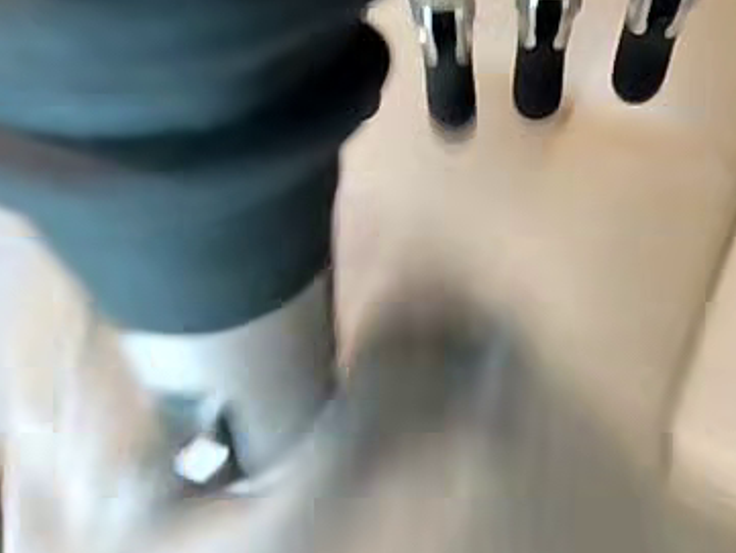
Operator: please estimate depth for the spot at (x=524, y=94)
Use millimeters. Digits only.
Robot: 173
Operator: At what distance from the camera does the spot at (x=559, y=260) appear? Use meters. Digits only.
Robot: 0.506
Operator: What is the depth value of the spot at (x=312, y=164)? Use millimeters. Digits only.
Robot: 93
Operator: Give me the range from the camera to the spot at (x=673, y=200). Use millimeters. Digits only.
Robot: 510
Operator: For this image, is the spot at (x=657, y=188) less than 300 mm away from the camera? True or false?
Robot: false
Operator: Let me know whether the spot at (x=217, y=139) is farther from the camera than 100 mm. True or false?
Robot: false
